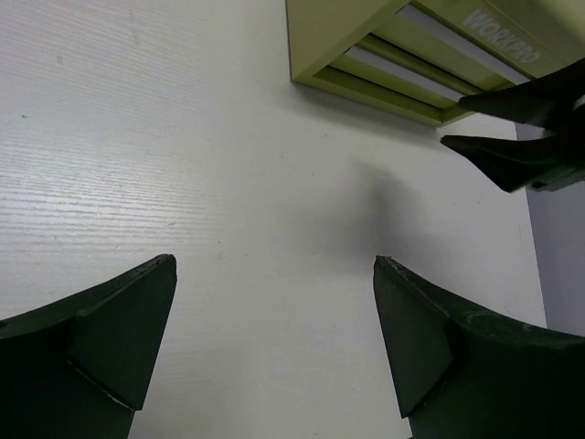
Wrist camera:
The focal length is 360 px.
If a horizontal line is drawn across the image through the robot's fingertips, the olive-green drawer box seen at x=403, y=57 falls above it.
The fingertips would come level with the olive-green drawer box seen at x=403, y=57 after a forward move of 11.3 in.
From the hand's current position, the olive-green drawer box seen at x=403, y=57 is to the right.
